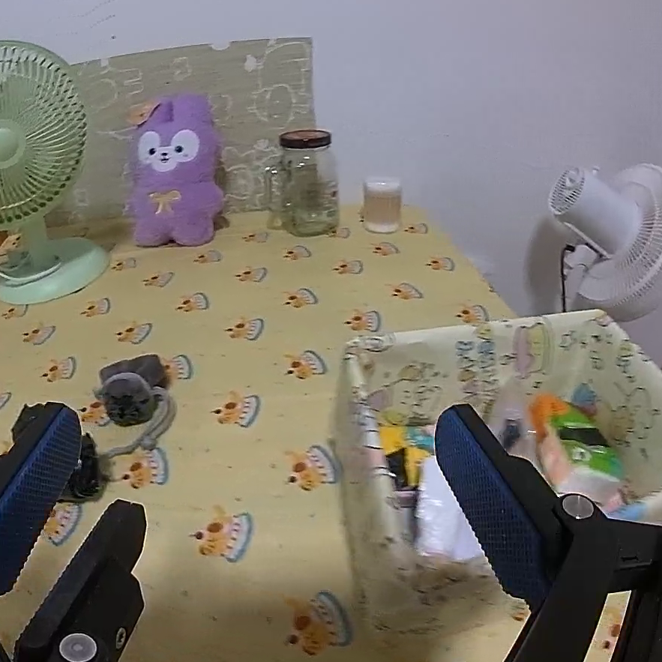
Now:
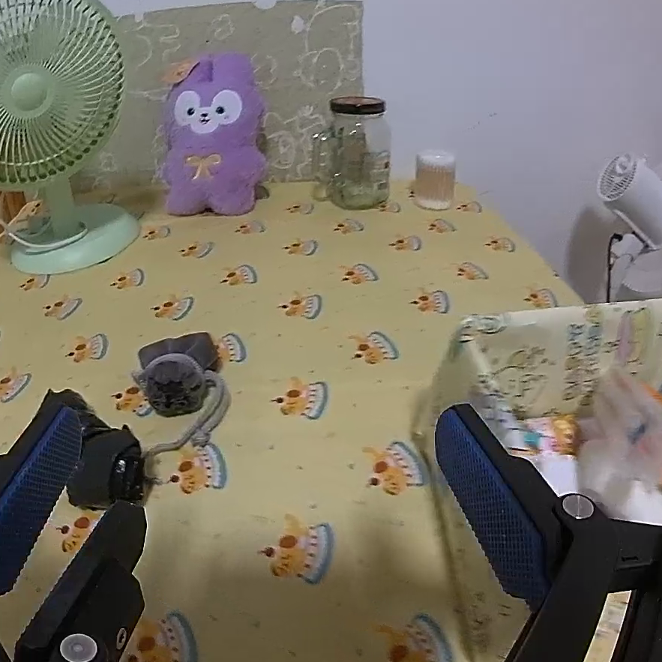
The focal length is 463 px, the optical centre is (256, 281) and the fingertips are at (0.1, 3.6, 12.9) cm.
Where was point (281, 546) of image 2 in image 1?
[209, 530]
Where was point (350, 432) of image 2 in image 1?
[275, 438]
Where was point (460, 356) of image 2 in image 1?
[346, 371]
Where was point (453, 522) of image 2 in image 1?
[356, 514]
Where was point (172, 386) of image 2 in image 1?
[124, 400]
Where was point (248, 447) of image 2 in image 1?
[188, 451]
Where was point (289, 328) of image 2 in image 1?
[232, 348]
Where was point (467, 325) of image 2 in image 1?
[353, 345]
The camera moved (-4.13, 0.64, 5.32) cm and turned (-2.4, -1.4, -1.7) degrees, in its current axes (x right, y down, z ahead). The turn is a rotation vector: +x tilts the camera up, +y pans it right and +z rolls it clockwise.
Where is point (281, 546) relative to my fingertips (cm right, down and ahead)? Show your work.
Match in image 1: (209, 530)
Lens distortion: too large to triangulate
Estimated depth: about 21.6 cm
Right of the camera: about 1.3 cm
Down from the camera: about 14.0 cm
Offset = (right, down, depth) - fingertips = (1.3, 14.0, 21.6) - (0.1, 3.6, 12.9) = (1.2, 10.4, 8.7) cm
Would closing now pinch that exact spot? no
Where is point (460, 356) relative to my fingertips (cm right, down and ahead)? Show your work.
Match in image 1: (346, 371)
Lens distortion: too large to triangulate
Estimated depth: about 20.0 cm
Right of the camera: about 9.6 cm
Down from the camera: about 3.5 cm
Offset = (right, down, depth) - fingertips = (9.6, 3.5, 20.0) - (0.1, 3.6, 12.9) = (9.5, -0.1, 7.1) cm
Would closing now pinch that exact spot? no
